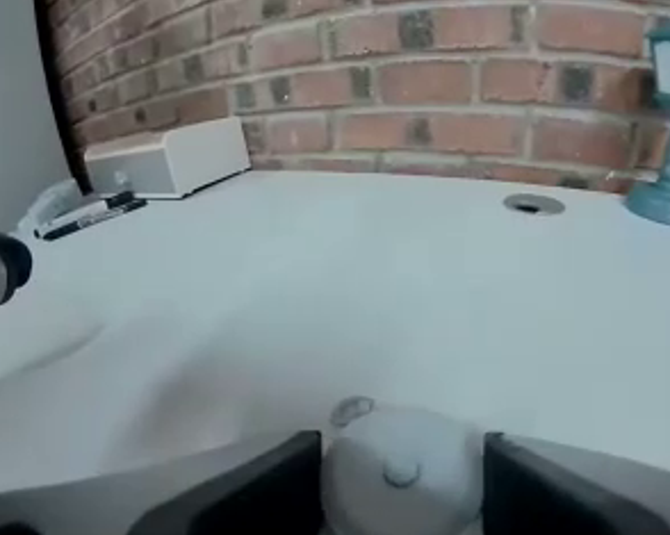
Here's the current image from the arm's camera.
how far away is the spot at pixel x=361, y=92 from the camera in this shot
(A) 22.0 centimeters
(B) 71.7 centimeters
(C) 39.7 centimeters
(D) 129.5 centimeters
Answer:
(C) 39.7 centimeters
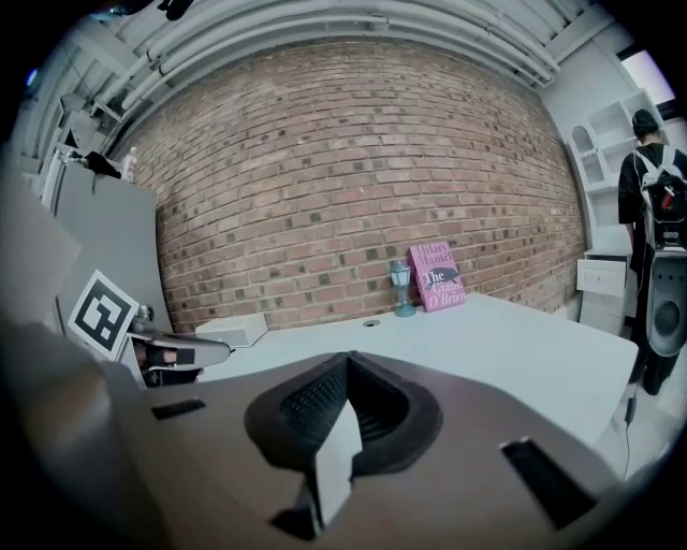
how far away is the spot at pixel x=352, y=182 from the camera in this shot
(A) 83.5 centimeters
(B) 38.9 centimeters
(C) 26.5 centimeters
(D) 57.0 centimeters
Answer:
(D) 57.0 centimeters
